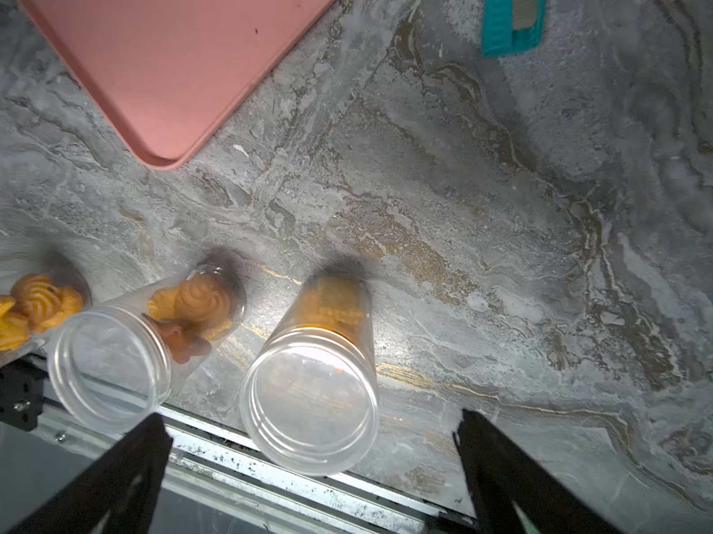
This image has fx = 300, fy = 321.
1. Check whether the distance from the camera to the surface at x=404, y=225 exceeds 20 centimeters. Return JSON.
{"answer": true}
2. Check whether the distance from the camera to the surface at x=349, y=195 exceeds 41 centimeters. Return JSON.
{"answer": false}
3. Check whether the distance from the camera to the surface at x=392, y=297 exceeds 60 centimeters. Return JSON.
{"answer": false}
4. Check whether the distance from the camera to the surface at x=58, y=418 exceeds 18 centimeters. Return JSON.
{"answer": true}
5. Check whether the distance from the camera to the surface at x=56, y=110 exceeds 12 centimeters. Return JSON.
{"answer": true}
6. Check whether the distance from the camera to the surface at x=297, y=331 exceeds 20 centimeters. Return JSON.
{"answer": false}
